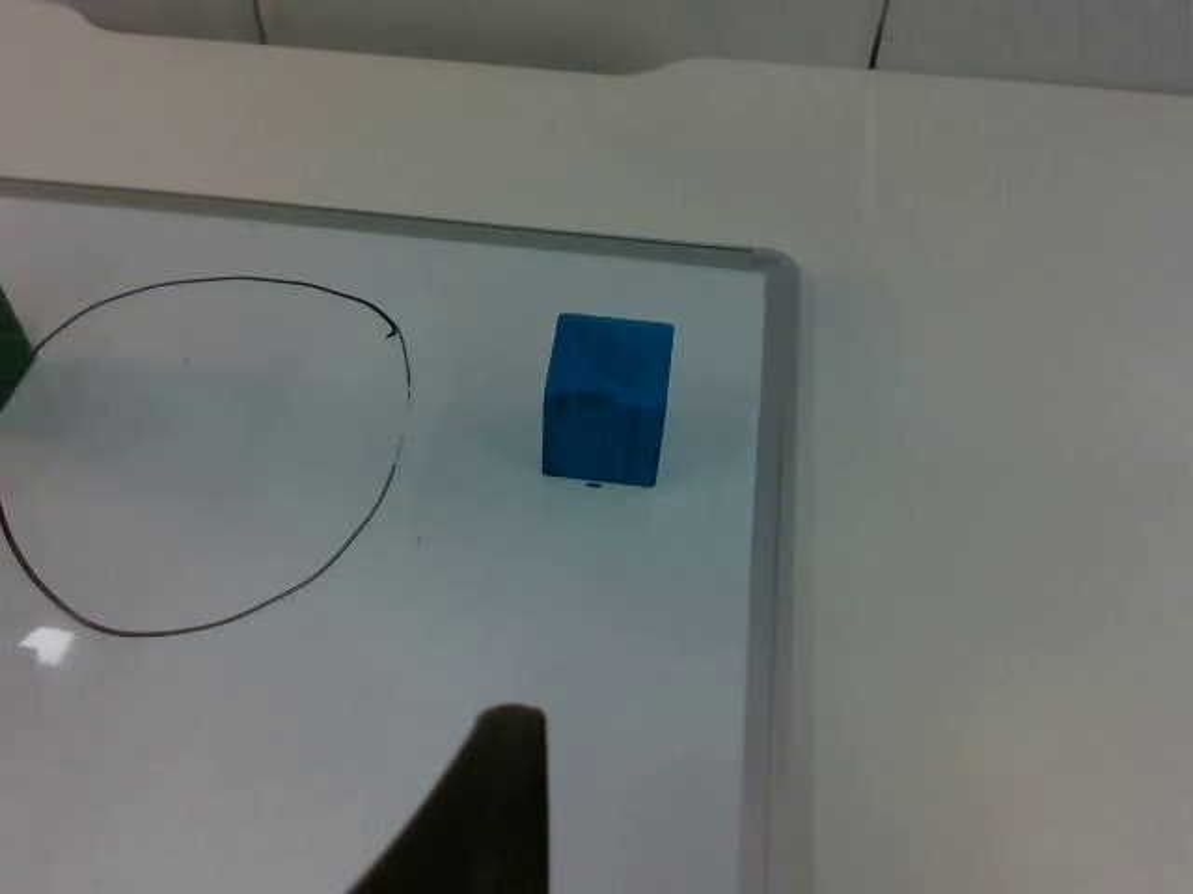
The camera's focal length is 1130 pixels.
The estimated depth of the blue cube at 608,397 from the camera is 44.4 cm.
The estimate for the length of the blue cube at 608,397 is 7.1 cm.
The width across the blue cube at 608,397 works out to 4.8 cm.
